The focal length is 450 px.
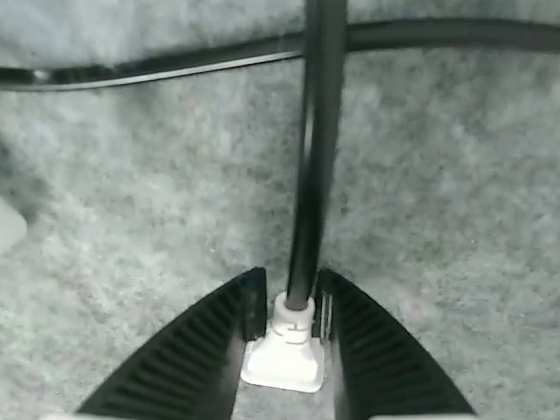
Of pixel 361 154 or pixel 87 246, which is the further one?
pixel 87 246

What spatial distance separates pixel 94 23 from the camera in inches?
3.69

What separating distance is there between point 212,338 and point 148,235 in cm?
3.6

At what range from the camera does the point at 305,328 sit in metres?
0.118

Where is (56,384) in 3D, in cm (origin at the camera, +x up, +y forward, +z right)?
(-5.8, 15.5, -7.4)

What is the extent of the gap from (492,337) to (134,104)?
0.379 ft

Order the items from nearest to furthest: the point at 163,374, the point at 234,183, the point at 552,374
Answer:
the point at 163,374 → the point at 234,183 → the point at 552,374

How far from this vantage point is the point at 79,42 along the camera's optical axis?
0.096 metres

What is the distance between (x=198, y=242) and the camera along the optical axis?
0.395ft

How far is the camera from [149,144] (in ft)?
0.351

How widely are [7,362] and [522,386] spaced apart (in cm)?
16.6

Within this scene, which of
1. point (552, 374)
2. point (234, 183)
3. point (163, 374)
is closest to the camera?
point (163, 374)

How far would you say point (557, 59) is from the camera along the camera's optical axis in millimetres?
89

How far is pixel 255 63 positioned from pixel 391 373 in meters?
0.069

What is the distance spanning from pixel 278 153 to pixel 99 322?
0.257ft

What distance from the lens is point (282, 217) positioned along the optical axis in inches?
4.50

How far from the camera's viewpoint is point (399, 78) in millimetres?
94

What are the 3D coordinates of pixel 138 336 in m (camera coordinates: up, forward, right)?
(-0.039, 0.140, -0.043)

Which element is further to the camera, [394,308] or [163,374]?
[394,308]

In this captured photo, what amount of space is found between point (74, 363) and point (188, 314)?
6.7 cm

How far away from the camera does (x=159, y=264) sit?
0.125 meters

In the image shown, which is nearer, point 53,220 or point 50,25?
point 50,25

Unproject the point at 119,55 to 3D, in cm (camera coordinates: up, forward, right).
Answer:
(3.2, 9.7, -3.3)
